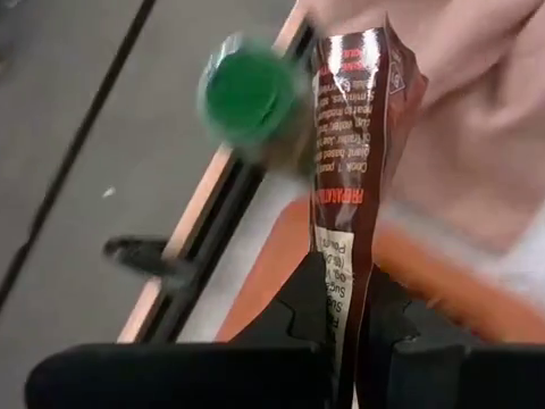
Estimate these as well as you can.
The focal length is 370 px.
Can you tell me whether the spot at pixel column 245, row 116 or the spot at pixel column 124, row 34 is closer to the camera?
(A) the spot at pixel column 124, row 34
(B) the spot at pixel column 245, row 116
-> B
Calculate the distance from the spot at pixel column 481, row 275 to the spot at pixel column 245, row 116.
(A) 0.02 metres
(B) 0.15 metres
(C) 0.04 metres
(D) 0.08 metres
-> B
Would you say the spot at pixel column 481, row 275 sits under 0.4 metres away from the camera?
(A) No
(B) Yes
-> B
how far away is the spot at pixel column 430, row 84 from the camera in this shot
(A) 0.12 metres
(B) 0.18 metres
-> B
